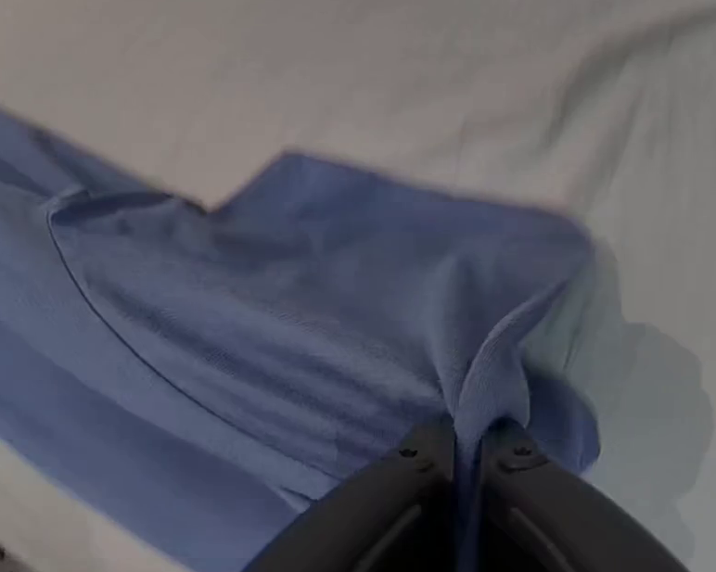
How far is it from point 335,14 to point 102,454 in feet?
1.002

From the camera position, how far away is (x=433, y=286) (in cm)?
25.6

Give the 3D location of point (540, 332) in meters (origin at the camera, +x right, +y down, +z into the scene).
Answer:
(0.091, 0.025, 0.256)

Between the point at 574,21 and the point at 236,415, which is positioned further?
the point at 574,21

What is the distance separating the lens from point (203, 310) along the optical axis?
26.3cm

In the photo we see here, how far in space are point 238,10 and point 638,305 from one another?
0.323 m

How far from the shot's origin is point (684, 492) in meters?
0.229

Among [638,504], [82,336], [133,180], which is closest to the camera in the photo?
[638,504]

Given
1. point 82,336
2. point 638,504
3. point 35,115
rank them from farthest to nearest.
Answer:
point 35,115 → point 82,336 → point 638,504

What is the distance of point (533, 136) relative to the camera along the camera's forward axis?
27.5cm

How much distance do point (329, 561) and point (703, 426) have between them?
24.8 cm

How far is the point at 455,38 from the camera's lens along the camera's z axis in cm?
29.8

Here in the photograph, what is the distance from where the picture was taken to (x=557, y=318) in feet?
0.839

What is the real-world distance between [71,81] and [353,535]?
399 millimetres

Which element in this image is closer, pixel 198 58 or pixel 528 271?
pixel 528 271

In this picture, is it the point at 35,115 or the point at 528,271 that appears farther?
the point at 35,115

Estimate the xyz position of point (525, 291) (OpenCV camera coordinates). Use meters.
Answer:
(0.083, 0.004, 0.253)

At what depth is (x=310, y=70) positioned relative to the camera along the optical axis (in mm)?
311

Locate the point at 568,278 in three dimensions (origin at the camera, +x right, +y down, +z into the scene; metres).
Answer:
(0.106, -0.002, 0.252)

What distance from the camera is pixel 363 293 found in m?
0.261

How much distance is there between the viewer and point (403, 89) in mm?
296

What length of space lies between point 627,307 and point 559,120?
114mm

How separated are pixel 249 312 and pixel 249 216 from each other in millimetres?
65
